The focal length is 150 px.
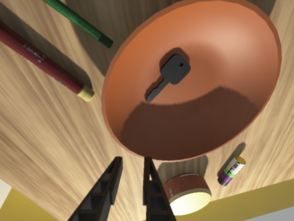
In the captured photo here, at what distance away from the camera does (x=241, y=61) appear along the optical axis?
14.7 centimetres

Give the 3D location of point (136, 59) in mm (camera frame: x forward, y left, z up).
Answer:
(127, 9, 42)

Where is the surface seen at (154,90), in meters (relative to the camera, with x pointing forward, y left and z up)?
(0.155, -0.008, 0.021)

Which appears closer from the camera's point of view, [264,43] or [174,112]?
[264,43]

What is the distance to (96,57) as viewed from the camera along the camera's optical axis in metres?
0.135

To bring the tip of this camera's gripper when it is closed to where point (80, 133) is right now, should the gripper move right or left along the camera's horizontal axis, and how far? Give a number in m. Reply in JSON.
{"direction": "left", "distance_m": 0.068}

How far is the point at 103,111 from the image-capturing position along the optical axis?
0.127m

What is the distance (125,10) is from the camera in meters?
0.119

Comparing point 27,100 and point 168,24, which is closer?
point 168,24

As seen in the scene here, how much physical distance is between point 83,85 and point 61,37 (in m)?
0.040

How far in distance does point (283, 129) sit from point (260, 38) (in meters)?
0.199

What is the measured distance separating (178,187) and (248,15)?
0.782 feet

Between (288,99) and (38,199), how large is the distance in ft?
1.284

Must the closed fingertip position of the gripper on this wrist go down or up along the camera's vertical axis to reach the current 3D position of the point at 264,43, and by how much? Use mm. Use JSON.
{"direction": "up", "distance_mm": 91}

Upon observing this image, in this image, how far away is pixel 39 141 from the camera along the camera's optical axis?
6.92 inches

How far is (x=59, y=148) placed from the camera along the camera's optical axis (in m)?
0.186

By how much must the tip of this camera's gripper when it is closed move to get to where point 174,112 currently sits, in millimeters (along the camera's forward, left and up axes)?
(70, -42, 36)

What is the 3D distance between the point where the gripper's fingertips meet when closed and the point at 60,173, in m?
0.158

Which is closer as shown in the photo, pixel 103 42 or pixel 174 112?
pixel 103 42

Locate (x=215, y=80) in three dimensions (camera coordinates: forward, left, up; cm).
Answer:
(16.6, -7.4, 3.2)

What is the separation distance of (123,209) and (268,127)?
0.297 metres

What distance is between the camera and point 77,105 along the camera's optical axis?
6.22 inches

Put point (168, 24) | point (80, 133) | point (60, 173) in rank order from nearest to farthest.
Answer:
point (168, 24) < point (80, 133) < point (60, 173)

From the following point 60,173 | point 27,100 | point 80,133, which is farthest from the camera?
point 60,173

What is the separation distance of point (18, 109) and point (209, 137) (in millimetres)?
209

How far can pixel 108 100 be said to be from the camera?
127 millimetres

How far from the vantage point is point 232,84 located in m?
0.165
